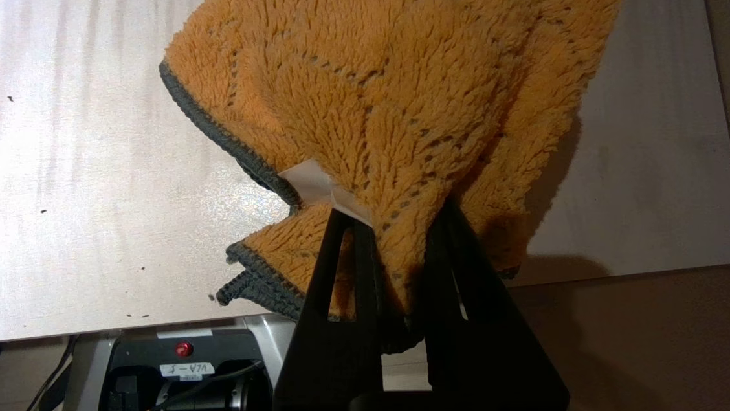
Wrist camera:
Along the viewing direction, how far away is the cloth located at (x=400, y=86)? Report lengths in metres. 0.110 m
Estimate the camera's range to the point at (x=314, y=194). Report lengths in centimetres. 12.8 cm
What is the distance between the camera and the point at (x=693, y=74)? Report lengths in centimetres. 23.6 cm
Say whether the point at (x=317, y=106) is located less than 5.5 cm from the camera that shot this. No
